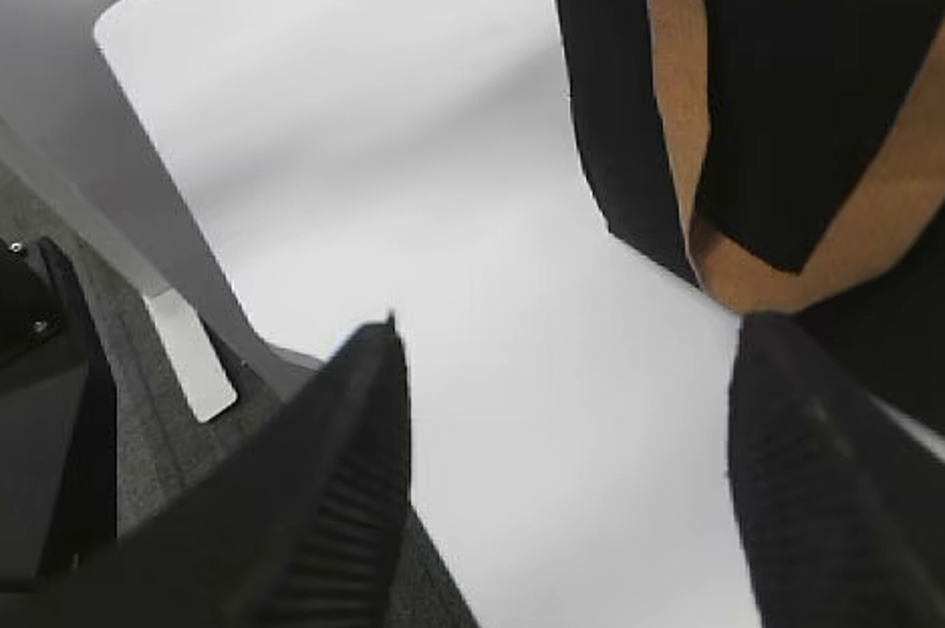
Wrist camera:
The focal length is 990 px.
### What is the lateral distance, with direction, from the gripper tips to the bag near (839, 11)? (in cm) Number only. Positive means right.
8.3

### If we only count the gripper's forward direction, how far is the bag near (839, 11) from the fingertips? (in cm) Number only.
18.9

